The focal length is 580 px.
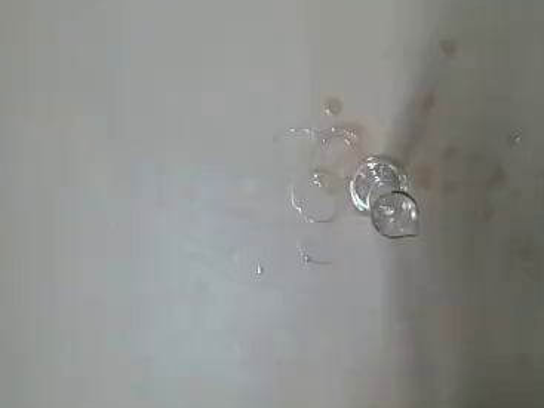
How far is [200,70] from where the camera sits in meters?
0.595

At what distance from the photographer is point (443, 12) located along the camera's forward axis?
562 millimetres

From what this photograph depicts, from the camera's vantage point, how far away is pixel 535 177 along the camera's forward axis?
569mm

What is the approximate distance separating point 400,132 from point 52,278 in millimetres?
396

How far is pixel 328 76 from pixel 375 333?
0.889ft

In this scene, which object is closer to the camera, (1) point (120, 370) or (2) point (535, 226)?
(2) point (535, 226)

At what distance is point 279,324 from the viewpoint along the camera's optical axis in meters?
0.616

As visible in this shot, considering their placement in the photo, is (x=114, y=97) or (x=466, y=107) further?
(x=114, y=97)

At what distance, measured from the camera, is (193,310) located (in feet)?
2.050

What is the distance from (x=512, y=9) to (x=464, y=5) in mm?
47

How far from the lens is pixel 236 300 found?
2.028ft

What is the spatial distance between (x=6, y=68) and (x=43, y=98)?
0.044 meters

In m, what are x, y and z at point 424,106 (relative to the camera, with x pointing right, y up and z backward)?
(0.153, 0.098, -0.574)

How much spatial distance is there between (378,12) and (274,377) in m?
0.393

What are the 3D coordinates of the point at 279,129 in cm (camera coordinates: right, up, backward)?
(0.9, 7.3, -59.3)

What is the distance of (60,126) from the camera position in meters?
0.617

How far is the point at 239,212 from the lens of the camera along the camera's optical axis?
23.89 inches

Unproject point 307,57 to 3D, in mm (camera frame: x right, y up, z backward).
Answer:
(37, 143, -581)

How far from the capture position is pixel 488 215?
57.8cm
